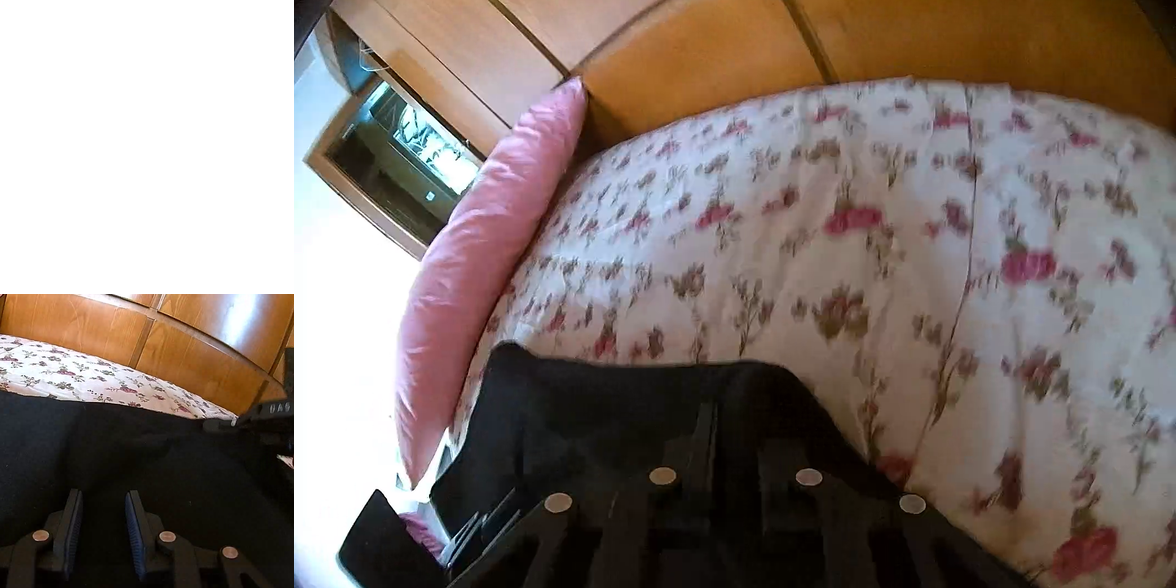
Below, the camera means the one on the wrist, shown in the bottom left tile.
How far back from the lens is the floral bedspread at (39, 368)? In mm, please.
I'd estimate 282 mm.
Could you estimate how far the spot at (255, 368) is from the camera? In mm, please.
Maybe 536 mm.
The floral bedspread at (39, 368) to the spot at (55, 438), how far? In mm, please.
208 mm or so.
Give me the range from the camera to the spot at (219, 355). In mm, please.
I'd estimate 510 mm.
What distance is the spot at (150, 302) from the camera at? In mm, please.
About 426 mm.
